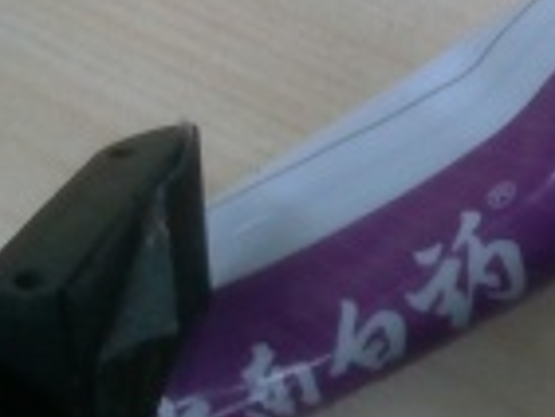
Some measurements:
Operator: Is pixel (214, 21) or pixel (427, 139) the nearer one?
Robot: pixel (427, 139)
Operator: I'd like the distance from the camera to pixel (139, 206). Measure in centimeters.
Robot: 8.1
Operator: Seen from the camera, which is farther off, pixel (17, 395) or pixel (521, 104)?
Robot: pixel (521, 104)
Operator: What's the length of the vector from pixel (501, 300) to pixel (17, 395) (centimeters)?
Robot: 5.3
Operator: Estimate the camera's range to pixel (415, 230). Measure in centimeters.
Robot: 10.1
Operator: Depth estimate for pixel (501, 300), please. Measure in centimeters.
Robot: 9.8
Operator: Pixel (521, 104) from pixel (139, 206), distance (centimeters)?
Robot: 4.7
